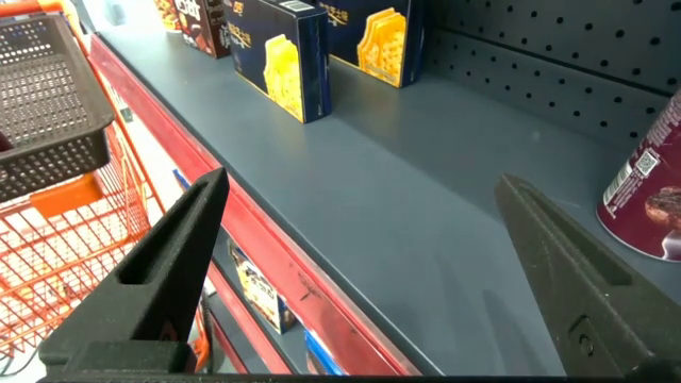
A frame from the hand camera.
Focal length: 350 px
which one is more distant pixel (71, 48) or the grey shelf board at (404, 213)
pixel (71, 48)
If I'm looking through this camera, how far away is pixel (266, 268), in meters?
approximately 0.276 meters
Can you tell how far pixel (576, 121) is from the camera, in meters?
approximately 0.336 meters
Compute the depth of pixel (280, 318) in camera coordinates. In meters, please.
approximately 0.565 meters
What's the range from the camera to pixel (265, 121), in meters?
approximately 0.358 meters
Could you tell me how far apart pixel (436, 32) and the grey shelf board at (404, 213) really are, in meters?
approximately 0.255 meters
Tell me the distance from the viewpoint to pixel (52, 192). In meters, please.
approximately 0.471 meters
